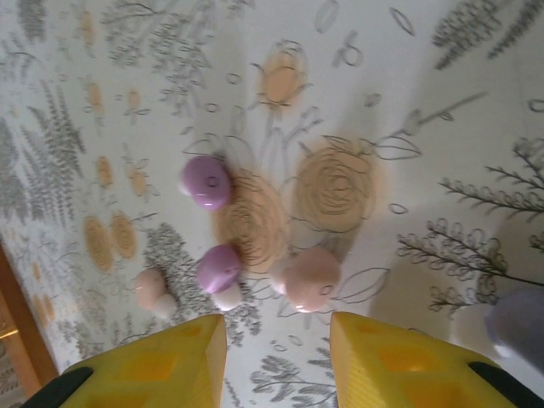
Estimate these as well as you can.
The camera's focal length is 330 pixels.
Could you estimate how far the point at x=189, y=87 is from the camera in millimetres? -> about 134 millimetres
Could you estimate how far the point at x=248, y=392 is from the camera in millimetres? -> about 150 millimetres
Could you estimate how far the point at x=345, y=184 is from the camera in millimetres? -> about 99 millimetres
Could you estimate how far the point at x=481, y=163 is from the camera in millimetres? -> about 76 millimetres
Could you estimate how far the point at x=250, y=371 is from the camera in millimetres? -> about 146 millimetres
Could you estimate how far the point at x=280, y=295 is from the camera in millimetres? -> about 125 millimetres
